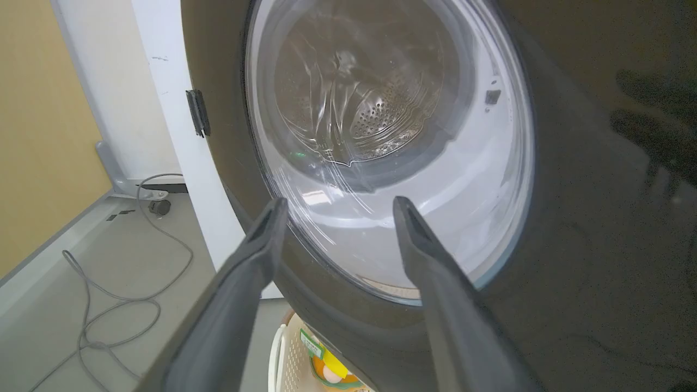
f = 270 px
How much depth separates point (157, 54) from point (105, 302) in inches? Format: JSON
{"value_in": 11.9}
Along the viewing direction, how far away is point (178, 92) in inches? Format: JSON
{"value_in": 14.4}
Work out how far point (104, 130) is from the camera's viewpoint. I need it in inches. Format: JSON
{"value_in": 34.5}
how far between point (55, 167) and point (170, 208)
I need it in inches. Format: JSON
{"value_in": 13.3}
